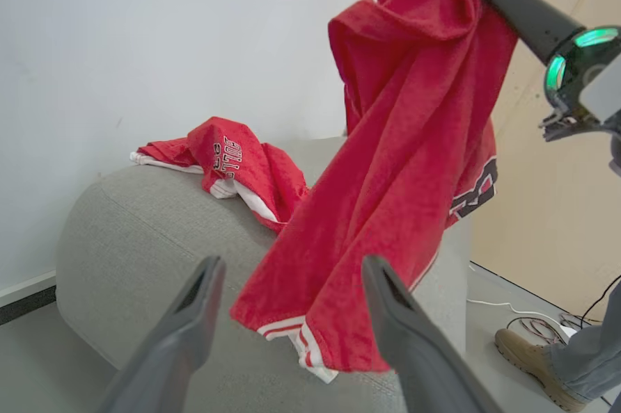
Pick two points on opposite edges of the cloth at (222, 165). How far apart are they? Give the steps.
True size ≈ 10.6 cm
Edges: (209, 192), (243, 124)
Apparent size = √((243 - 209)² + (192 - 124)²) = 76 px
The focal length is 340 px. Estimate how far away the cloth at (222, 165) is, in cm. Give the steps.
Depth = focal length · true size / apparent size = 340 · 10.6 / 76 = 47.4 cm
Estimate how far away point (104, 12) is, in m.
0.468
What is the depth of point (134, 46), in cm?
53.5
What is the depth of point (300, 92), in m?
1.097
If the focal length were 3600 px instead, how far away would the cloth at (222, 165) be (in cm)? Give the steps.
Depth = focal length · true size / apparent size = 3600 · 10.6 / 76 = 502.1 cm
